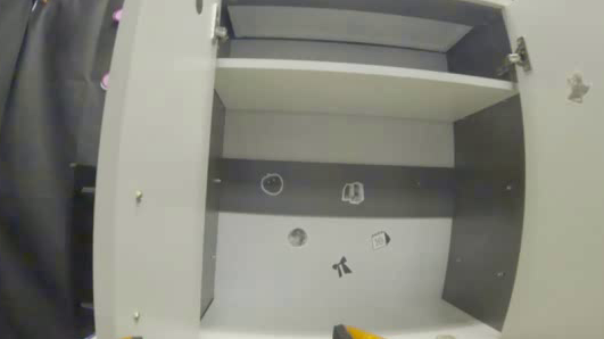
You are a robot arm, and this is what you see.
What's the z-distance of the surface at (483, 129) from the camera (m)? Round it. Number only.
0.68
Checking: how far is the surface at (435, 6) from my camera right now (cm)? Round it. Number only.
58
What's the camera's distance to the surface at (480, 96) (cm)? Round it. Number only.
60
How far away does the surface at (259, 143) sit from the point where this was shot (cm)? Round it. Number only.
77
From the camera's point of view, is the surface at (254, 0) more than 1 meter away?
no
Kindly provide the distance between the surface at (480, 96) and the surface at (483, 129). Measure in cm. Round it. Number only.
10
